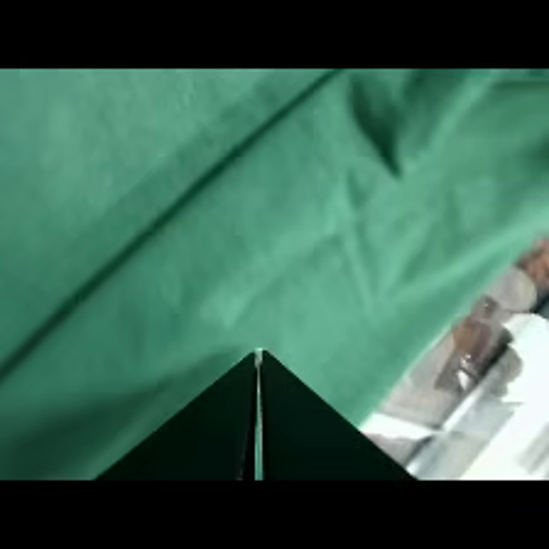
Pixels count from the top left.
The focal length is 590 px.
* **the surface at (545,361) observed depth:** 37 cm
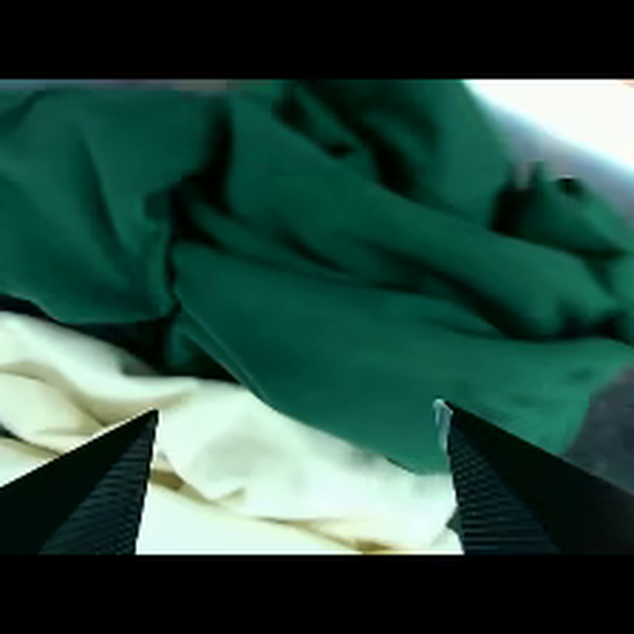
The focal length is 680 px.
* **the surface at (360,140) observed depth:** 28 cm
